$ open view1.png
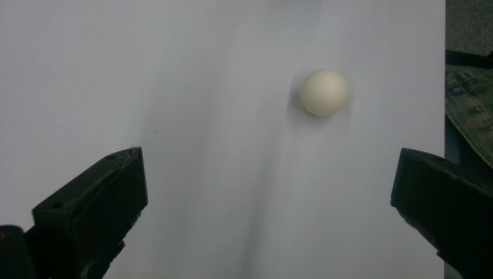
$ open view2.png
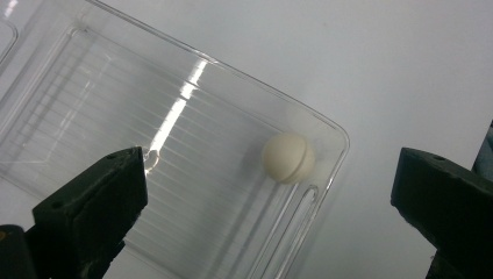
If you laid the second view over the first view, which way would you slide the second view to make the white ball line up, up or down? up
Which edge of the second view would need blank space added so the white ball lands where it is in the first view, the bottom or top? bottom
